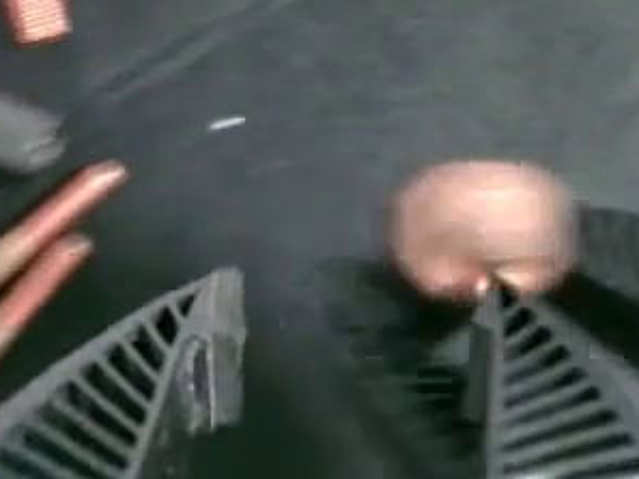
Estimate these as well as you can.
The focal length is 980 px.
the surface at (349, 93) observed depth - 9.6 inches
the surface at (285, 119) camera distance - 9.5 inches
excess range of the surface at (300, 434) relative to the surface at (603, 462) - 5.7 inches
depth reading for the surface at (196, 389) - 4.8 inches
